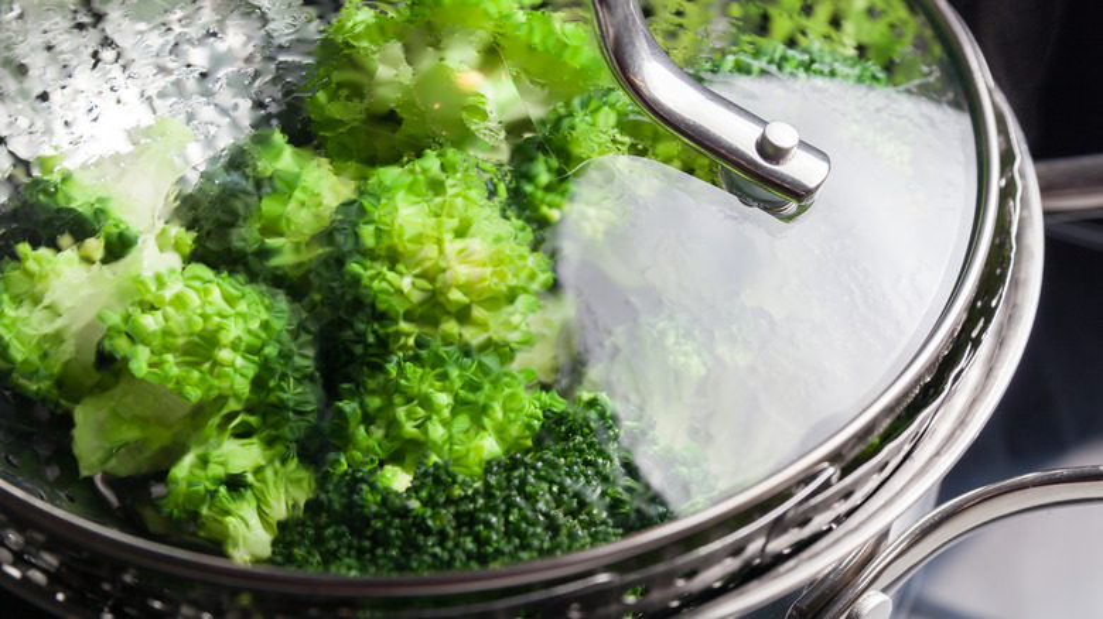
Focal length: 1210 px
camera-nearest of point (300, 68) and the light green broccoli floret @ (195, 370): The light green broccoli floret @ (195, 370)
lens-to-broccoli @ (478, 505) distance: 22 cm
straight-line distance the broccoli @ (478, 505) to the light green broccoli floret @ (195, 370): 6 cm
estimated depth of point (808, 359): 24 cm
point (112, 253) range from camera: 23 cm
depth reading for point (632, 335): 24 cm
